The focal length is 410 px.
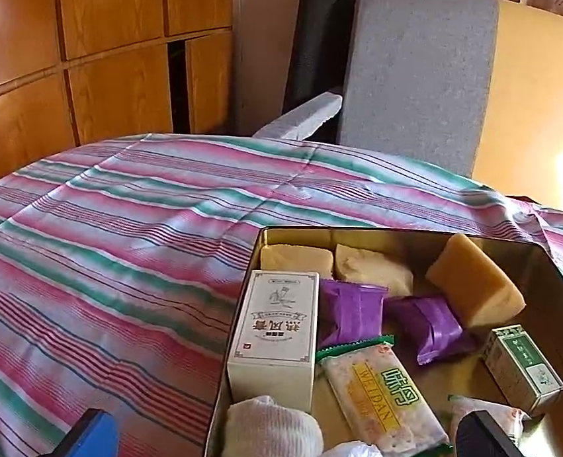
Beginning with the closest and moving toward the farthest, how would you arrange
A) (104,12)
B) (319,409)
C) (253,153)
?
(319,409)
(253,153)
(104,12)

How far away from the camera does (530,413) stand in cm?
22.6

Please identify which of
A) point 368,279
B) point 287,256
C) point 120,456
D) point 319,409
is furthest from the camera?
point 287,256

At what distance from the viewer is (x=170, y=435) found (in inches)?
9.37

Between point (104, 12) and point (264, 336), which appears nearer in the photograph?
point (264, 336)

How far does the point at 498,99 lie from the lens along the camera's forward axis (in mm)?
892

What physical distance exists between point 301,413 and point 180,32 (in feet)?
3.958

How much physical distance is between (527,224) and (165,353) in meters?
0.448

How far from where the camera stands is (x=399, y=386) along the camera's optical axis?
243 mm

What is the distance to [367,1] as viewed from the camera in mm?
988

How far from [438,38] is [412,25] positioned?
0.077 metres

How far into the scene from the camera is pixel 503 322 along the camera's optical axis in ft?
0.972

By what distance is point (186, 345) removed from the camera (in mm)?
309

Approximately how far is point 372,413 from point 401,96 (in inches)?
37.06

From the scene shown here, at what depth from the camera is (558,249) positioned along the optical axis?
44.0 centimetres

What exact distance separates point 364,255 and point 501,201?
0.269 metres

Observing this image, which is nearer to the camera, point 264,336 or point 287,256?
point 264,336

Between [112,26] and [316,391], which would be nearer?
[316,391]

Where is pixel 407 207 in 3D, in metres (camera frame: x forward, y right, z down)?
(0.504, 0.160, -0.030)

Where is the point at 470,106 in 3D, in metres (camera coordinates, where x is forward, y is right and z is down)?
(0.931, 0.474, -0.328)

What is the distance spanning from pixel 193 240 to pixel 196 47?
3.103 feet

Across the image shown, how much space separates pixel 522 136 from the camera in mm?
891

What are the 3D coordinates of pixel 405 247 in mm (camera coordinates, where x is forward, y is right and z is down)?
(366, 115, 16)
